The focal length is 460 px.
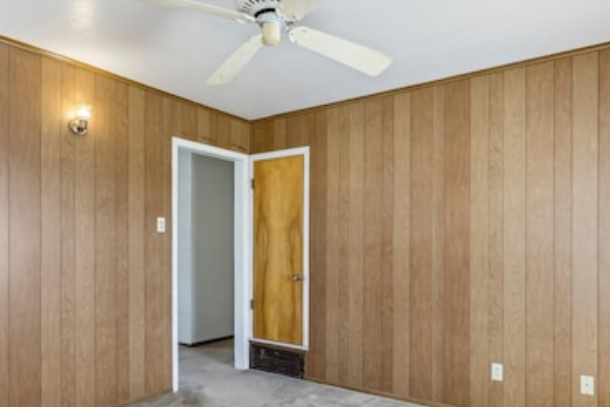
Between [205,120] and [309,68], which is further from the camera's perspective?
[205,120]

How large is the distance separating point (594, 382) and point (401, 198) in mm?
1837

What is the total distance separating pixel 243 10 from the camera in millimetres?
2193

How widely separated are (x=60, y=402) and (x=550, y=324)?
3.38 metres

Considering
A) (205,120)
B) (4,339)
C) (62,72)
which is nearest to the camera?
(4,339)

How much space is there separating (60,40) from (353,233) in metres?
2.53

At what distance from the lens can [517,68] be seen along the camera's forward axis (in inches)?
131

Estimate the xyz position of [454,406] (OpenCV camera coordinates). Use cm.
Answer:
(112, 153, 330)

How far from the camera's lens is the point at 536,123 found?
127 inches

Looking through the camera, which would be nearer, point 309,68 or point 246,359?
point 309,68

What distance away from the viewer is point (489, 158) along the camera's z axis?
3382mm

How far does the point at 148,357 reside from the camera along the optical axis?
359 centimetres

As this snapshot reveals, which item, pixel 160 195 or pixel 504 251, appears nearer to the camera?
pixel 504 251

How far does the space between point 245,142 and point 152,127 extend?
3.57 feet

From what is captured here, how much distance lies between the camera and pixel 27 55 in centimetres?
306

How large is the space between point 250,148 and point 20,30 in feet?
7.34

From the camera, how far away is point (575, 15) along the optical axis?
2.68 metres

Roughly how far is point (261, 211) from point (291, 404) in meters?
1.89

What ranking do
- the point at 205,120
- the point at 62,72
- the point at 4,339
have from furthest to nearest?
1. the point at 205,120
2. the point at 62,72
3. the point at 4,339

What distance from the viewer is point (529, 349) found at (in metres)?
3.07

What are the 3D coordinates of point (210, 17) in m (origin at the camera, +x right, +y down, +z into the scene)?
(-0.51, -0.98, 2.62)

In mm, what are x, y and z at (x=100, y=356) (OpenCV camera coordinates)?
(-1522, 1146, 3267)

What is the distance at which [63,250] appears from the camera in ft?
10.3
